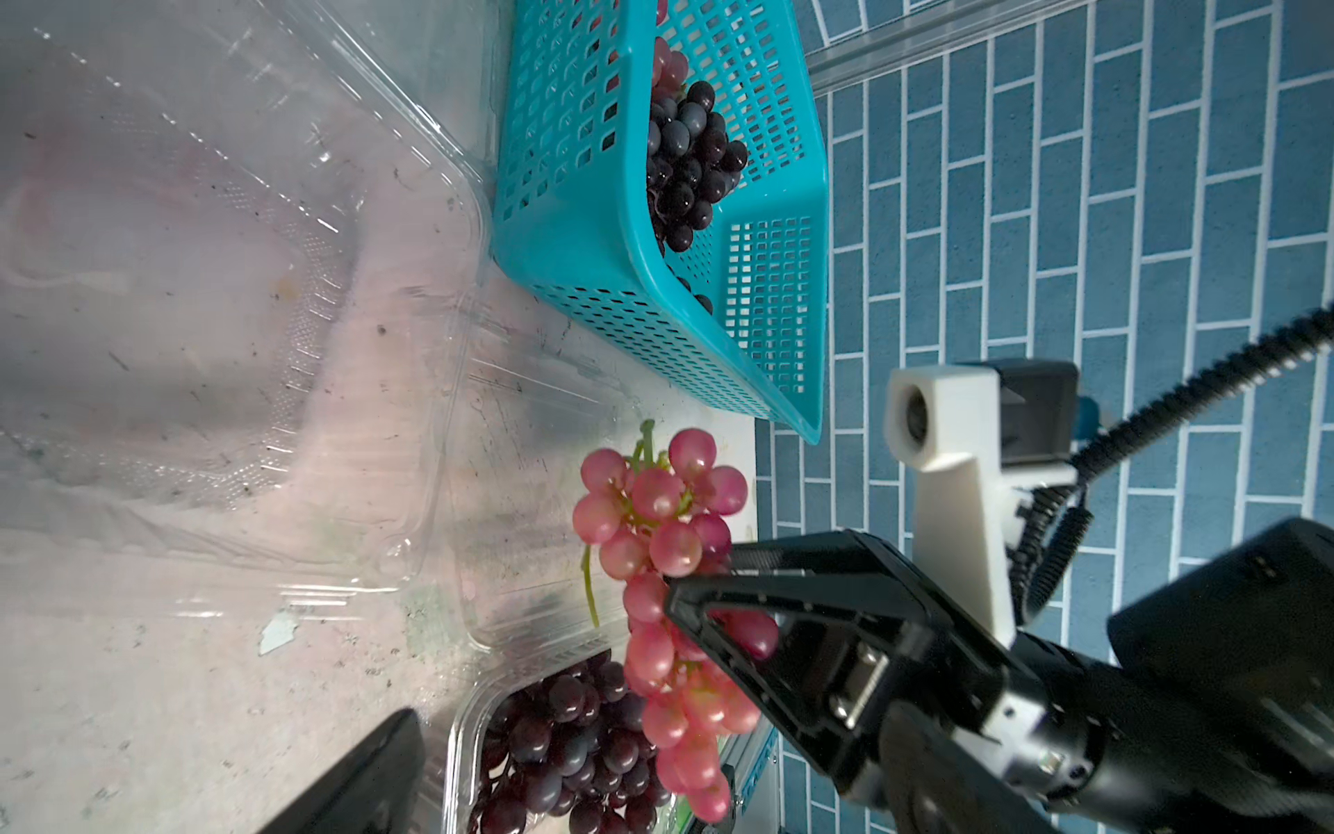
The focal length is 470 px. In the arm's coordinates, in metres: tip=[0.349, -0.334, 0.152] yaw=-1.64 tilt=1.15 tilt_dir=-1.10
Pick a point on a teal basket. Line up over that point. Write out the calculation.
Teal basket: at (577, 247)
Where the gripper would land: (299, 611)
Offset right in the picture ~ 0.060 m
Offset up in the picture ~ 0.125 m
Picture right, in the arm's axes = (cos(yaw), sin(yaw)) = (cos(-1.64), sin(-1.64)) = (-0.069, -0.998)
Picture up, in the arm's axes = (-sin(yaw), cos(yaw)) = (0.998, -0.069)
Move = offset right * picture right + offset up * picture up = 0.060 * (-0.069, -0.998) + 0.125 * (0.998, -0.069) = (0.121, -0.069) m
Goal = tip + move = (0.349, -0.334) + (0.121, -0.069) = (0.470, -0.403) m
Length of the move = sqrt(0.121**2 + (-0.069)**2) = 0.139 m
Lined up before moving (within 0.02 m)? 0.139 >= 0.02, so no
